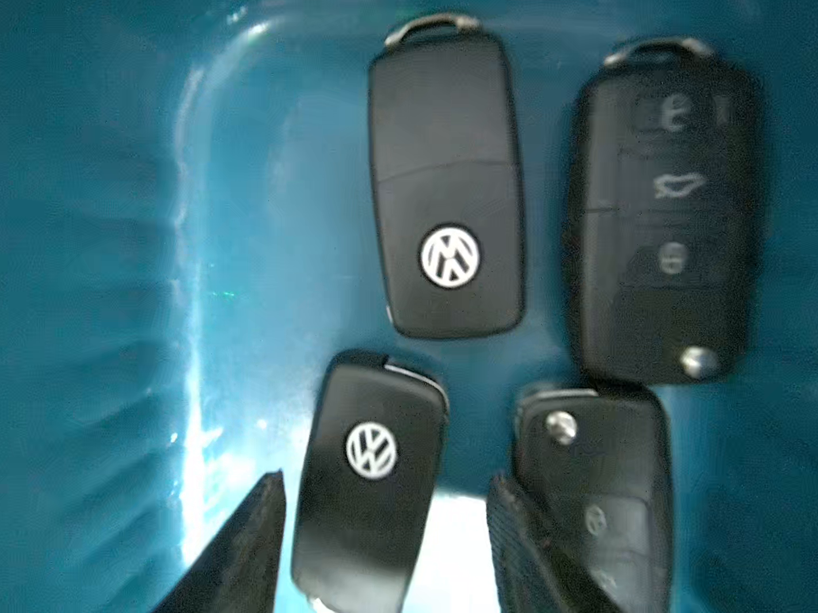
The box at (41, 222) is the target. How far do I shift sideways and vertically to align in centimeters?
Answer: 7.1 centimetres to the left, then 6.2 centimetres up
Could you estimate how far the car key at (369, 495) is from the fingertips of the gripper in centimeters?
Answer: Approximately 0.9 centimetres
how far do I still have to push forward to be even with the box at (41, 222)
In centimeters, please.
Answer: Approximately 0.9 centimetres
